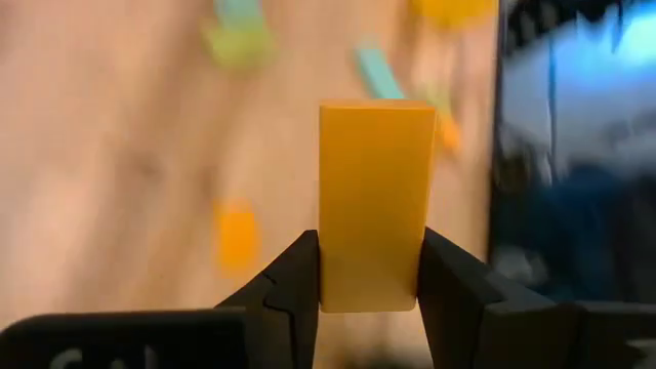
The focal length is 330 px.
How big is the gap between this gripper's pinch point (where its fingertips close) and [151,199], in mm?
208

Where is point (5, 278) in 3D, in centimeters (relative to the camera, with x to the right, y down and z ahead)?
(-20.6, 5.7, 20.8)

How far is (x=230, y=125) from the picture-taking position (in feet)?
0.97

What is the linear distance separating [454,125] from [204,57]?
0.31 meters

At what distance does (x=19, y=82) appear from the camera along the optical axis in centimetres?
23.0

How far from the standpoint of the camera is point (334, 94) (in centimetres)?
35.4

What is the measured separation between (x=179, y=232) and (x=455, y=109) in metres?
0.37

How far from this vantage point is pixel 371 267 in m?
0.10

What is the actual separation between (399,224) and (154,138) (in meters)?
0.24

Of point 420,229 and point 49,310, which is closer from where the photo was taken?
point 420,229

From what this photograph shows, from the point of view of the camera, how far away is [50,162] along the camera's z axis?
0.23 meters

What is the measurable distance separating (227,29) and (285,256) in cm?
29.4

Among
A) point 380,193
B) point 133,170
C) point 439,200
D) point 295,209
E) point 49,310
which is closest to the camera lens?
point 380,193

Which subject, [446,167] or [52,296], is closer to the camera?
[52,296]

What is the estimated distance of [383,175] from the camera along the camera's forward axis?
8.7cm

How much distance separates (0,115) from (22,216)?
0.232 ft

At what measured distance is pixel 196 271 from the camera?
260 mm

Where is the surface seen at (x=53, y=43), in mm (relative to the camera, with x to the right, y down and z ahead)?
(-206, -107, 244)

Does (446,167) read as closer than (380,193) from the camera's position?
No

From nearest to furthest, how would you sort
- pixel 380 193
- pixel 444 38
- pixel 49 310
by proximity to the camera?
1. pixel 380 193
2. pixel 49 310
3. pixel 444 38

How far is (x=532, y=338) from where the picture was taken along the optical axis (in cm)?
4.7

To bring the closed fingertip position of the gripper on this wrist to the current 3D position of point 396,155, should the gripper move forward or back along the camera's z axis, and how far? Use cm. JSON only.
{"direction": "back", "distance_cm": 2.4}

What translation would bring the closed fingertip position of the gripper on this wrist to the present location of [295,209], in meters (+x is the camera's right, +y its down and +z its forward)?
(-0.043, 0.001, 0.200)

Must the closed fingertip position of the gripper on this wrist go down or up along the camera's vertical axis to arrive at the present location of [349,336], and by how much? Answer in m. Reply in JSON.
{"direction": "down", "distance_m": 0.120}

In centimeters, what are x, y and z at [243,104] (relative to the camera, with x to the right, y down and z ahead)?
(-8.1, -7.7, 30.5)

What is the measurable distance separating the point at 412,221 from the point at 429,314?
2.4cm

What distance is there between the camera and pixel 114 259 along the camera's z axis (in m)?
0.24
